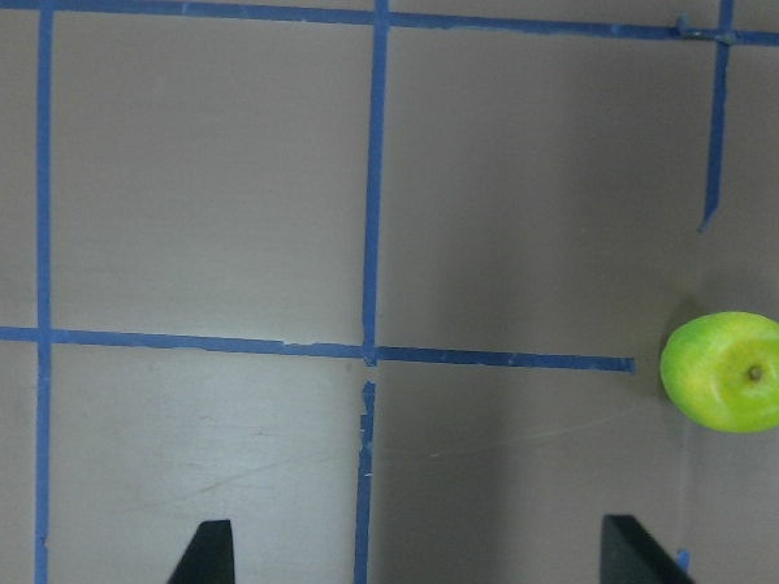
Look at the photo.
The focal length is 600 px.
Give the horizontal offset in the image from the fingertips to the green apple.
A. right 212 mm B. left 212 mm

A. right 212 mm

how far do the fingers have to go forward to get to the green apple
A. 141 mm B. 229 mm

B. 229 mm

